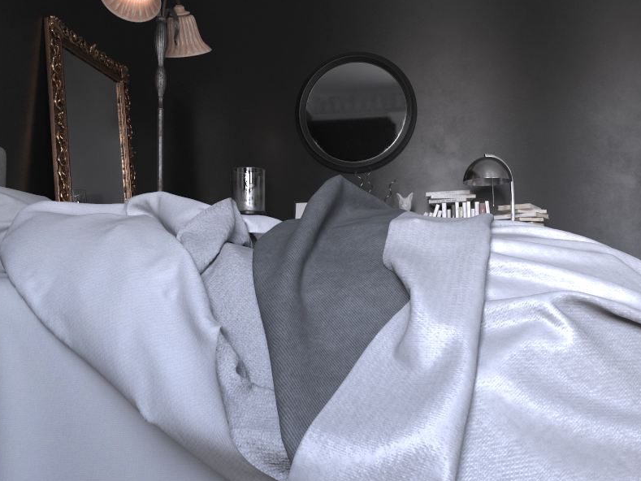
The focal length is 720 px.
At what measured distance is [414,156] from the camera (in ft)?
17.5

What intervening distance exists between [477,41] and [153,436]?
14.8 feet

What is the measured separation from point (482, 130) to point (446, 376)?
4.37m

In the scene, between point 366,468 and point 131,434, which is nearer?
point 366,468

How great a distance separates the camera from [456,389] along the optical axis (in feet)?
3.61

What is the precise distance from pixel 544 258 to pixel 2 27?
11.2 ft

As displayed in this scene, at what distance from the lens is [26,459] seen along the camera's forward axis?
1541 mm

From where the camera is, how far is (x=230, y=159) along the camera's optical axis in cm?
559

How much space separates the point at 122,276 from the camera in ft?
4.93

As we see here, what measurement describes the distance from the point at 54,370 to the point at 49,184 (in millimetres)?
2921

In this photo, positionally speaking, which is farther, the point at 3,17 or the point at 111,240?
the point at 3,17

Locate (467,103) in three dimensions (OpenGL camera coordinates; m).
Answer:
(1.09, 1.01, -5.29)

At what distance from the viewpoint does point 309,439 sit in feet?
3.62

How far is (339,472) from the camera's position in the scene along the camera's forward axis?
1071 millimetres

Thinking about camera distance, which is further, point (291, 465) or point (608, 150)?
point (608, 150)

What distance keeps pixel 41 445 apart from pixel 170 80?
4.56 m

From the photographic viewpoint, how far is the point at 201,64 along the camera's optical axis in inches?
225

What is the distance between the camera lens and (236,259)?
5.00 ft

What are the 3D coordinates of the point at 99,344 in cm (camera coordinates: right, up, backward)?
(-43, -20, -142)

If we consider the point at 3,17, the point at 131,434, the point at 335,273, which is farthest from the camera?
the point at 3,17

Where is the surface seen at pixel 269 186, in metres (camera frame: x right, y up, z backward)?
(-0.39, 0.41, -5.52)

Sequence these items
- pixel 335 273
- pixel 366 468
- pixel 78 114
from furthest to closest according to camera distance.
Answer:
pixel 78 114 → pixel 335 273 → pixel 366 468

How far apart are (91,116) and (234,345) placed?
363 cm
